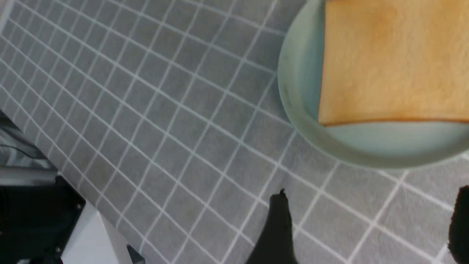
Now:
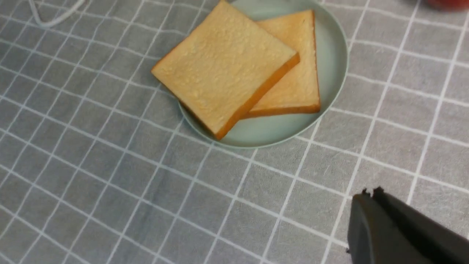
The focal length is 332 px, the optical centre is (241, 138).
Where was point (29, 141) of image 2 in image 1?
[145, 114]
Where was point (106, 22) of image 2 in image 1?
out of view
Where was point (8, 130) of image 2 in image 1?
[125, 98]
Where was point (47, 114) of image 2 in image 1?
[159, 85]
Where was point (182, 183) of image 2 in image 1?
[306, 193]
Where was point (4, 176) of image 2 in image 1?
[126, 148]
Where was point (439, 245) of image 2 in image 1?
on the gripper
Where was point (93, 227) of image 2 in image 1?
[211, 217]
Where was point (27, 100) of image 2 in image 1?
[139, 67]
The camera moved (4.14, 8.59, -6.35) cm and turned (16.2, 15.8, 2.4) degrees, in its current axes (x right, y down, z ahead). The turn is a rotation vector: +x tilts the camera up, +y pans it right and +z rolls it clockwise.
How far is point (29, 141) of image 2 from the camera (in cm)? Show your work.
Same point in image 1: (145, 114)
Lens distortion: small
Corrected for the turn = (145, 114) rotated by (-16.2, -15.8, -2.4) degrees = (31, 220)
Disparity in y = 220 - 141 = 79 px
Pixels from centre = 220 - 138 = 82 px
Depth = (focal length · move down - pixels from centre · move ahead) / disparity = (332 · 8.59 - 82 · (-6.35)) / 79 = (2851.88 - (-520.7)) / 79 = 3372.58 / 79 = 42.7 cm
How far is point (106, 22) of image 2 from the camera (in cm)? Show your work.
Same point in image 1: out of view, so can't triangulate
Depth ≈ 46.9 cm
